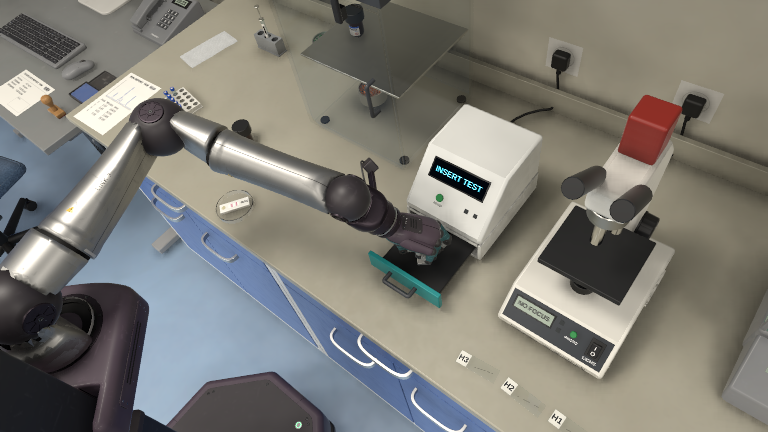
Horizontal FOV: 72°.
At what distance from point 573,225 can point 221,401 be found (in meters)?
1.189

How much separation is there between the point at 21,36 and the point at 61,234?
1.641m

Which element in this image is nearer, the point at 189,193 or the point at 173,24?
the point at 189,193

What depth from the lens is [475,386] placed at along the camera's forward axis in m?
0.919

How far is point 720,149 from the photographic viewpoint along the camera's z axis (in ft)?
3.528

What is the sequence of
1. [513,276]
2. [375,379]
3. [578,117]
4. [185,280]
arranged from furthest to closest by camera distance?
[185,280] → [375,379] → [578,117] → [513,276]

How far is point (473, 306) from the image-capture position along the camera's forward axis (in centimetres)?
100.5

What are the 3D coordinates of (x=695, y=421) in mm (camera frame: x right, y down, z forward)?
(496, 327, 841)

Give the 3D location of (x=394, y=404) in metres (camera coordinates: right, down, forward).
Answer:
(0.031, 0.564, 1.580)

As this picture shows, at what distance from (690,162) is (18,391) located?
1241 millimetres

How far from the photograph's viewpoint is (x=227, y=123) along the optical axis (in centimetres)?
139.7

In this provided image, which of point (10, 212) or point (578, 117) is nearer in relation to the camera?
point (578, 117)

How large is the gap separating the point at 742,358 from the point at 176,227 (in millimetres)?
1708

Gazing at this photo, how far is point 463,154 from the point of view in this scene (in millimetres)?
1002

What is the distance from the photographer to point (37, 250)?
0.765 meters

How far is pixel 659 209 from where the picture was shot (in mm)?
1070

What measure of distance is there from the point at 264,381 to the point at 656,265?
1151 millimetres

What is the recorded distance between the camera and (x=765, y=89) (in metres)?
0.934

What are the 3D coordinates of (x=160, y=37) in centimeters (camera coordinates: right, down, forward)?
(-77.9, -62.2, 184.2)

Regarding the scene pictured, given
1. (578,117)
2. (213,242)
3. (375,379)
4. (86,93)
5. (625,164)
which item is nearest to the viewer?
(625,164)

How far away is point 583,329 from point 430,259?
284 millimetres

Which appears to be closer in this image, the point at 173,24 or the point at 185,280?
the point at 173,24

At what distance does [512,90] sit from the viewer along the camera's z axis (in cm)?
129.7
